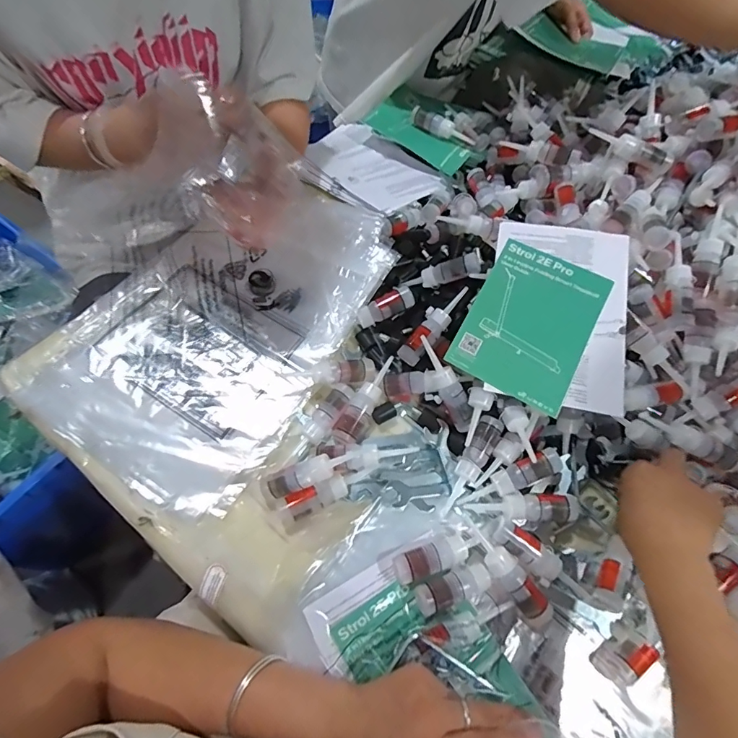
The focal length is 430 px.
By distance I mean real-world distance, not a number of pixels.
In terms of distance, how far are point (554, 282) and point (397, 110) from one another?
438mm

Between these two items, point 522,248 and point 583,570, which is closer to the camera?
point 583,570

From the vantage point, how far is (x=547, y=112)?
66.0 cm

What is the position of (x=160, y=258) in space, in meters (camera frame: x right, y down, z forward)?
(-0.260, -0.138, 0.540)

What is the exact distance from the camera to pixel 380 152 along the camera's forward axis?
0.72 m

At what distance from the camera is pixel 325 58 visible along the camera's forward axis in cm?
78.9

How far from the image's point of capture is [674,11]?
488 millimetres

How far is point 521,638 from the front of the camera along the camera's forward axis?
0.40 metres

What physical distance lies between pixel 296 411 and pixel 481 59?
26.27 inches

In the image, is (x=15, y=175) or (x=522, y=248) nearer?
(x=522, y=248)

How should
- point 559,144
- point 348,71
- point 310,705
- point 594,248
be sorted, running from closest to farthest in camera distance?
point 310,705 → point 594,248 → point 559,144 → point 348,71

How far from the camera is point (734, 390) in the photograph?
1.498 feet

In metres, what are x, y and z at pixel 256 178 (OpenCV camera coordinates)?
(-0.105, -0.179, 0.405)

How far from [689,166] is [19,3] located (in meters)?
0.76

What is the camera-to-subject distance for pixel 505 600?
0.41 metres

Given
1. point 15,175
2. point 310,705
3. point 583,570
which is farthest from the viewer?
point 15,175

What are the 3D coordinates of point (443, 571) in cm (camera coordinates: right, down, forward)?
(7.0, 19.0, 40.9)

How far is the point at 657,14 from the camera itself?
0.49 metres

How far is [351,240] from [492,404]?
0.27m

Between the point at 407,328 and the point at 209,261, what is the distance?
0.874 feet

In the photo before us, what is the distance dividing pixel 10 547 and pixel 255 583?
64.9cm

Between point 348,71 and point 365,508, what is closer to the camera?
point 365,508

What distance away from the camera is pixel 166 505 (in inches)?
16.75
